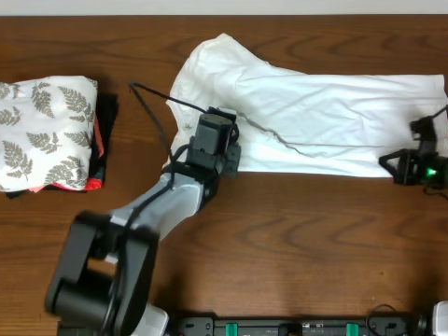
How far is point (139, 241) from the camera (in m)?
0.454
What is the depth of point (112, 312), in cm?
44.5
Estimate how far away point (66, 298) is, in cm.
45.1
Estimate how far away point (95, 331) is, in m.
0.455
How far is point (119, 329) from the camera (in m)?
0.443
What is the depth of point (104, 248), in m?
0.495
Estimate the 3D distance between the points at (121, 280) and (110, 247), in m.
0.058
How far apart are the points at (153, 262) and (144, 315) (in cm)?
15.2
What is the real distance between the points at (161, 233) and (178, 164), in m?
0.160
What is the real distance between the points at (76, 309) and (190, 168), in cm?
28.3
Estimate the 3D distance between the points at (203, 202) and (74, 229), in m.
0.246
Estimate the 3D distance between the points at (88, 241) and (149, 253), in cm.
6.7
